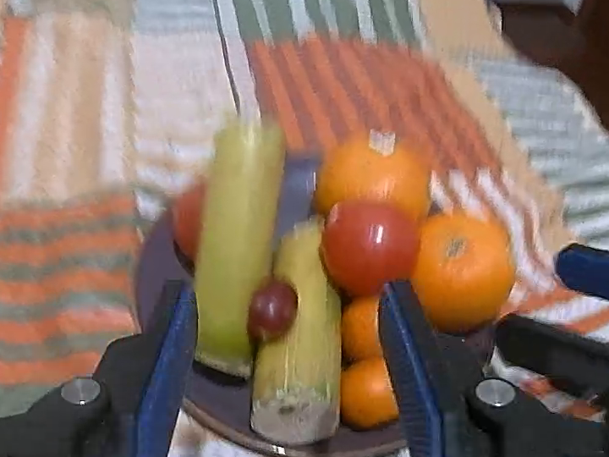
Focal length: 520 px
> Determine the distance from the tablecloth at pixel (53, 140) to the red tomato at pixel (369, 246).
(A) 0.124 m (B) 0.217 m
(B) 0.217 m
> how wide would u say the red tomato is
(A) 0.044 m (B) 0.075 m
(A) 0.044 m
